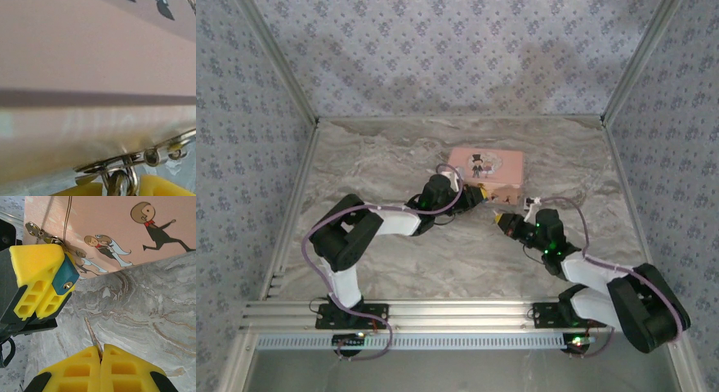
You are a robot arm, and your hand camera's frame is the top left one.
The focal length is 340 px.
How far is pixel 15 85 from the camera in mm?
44

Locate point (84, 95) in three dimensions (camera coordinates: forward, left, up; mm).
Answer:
(52, 2, 0)

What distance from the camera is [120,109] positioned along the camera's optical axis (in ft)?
0.188

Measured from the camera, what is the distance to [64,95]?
50 millimetres

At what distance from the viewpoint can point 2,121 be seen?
0.043 meters

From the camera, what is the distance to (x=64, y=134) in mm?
52

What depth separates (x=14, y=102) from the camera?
4.4 cm

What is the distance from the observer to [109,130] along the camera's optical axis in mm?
59

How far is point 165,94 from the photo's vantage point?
2.73 inches

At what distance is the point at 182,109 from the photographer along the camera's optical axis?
0.240ft
